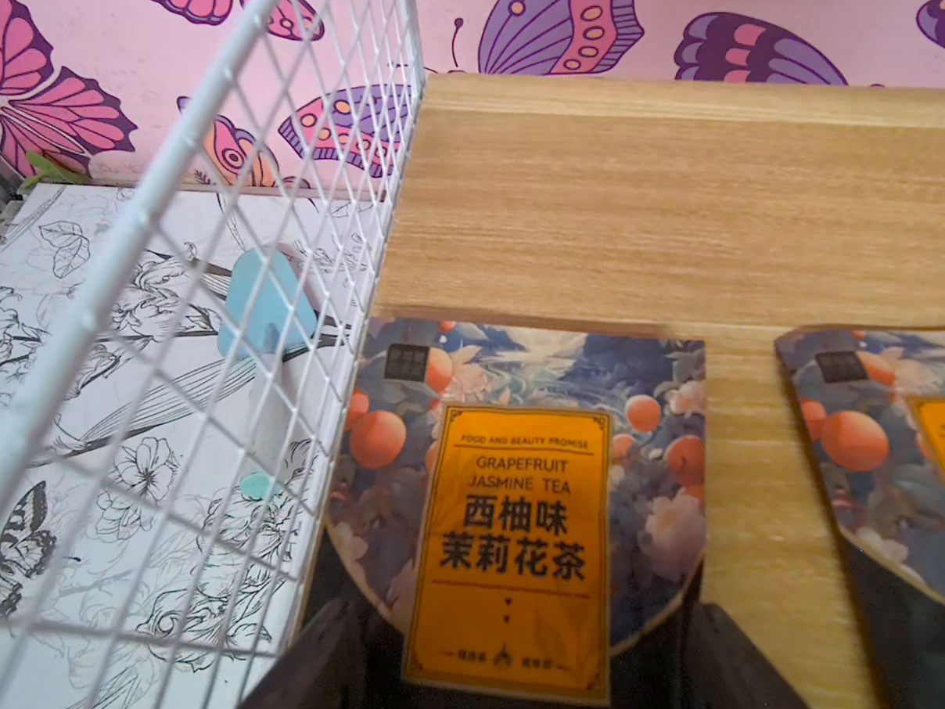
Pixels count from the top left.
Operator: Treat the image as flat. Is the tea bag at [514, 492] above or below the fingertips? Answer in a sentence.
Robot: In the image, the tea bag at [514, 492] is above the fingertips.
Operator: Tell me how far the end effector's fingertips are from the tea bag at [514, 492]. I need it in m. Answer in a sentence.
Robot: Distance from the claw tips to the tea bag is estimated at 0.023 metres.
